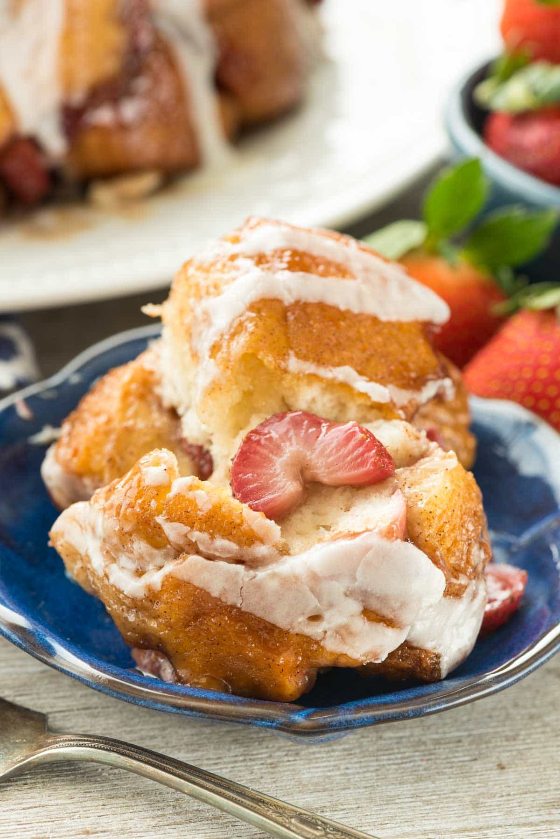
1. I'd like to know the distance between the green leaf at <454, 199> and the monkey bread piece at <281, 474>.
Roughly 17.1 centimeters.
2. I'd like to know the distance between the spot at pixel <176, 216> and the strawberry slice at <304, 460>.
Roughly 27.0 centimeters.
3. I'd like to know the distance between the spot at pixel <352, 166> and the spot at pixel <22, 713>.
Roughly 32.8 centimeters.
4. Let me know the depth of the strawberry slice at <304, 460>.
It's 34.1 centimeters away.
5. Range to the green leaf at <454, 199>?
I'd estimate 47.9 centimeters.
